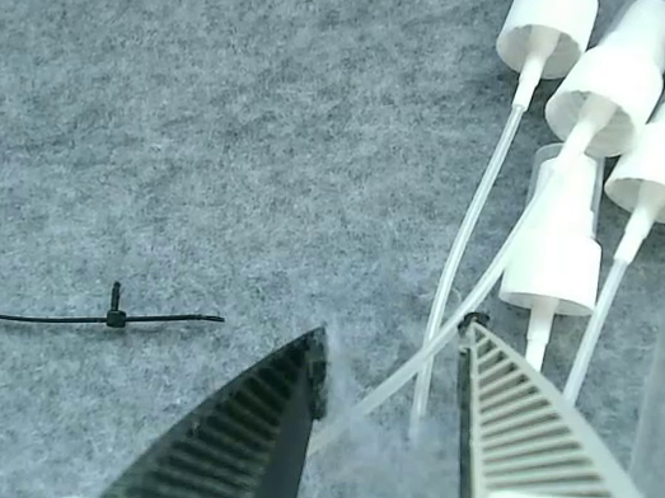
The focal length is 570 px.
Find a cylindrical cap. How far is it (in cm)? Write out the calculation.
Location: (621, 71)
Edges: (595, 48), (659, 94)
Apparent size = √((659 - 595)² + (94 - 48)²) = 79 px
Real size ≈ 1.9 cm
Distance from the camera = focal length × real size / apparent size = 570 × 1.9 / 79 = 13.7 cm
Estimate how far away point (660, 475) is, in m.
0.143
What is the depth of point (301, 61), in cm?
18.0
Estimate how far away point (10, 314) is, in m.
0.186
